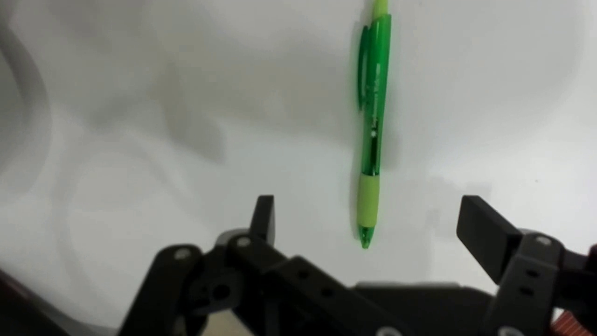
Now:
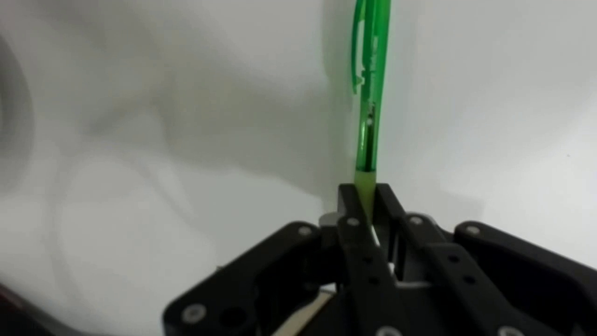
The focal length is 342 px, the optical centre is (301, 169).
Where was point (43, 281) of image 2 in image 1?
[49, 273]
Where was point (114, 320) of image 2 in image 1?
[116, 313]
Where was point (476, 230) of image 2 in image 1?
on the gripper
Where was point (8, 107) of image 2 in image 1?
[26, 106]
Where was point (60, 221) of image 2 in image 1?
[70, 217]
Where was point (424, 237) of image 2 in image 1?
on the gripper
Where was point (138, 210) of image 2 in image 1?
[147, 209]
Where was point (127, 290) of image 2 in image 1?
[131, 284]
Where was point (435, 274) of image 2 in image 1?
on the gripper
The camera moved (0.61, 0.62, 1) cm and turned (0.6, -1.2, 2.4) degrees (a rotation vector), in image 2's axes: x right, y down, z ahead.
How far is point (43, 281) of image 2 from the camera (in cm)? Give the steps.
Same point in image 1: (49, 273)
Lens distortion: small
With the camera's turn undone = (49, 273) rotated by (-0.6, 1.2, -2.4) degrees = (64, 286)
Parallax in x = 64 - 43 = 21 px
Pixels from centre = 64 - 301 = -237 px
Depth = (focal length × move right - pixels from centre × move ahead) / parallax = (342 × 0.61 - (-237) × 1) / 21 = (208.62 - (-237)) / 21 = 445.62 / 21 = 21.2 cm
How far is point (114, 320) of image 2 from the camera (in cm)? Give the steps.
Same point in image 1: (116, 313)
Lens distortion: small
With the camera's turn undone = (116, 313) rotated by (-0.6, 1.2, -2.4) degrees = (131, 323)
Parallax in x = 131 - 114 = 17 px
Pixels from centre = 131 - 301 = -170 px
Depth = (focal length × move right - pixels from centre × move ahead) / parallax = (342 × 0.61 - (-170) × 1) / 17 = (208.62 - (-170)) / 17 = 378.62 / 17 = 22.3 cm
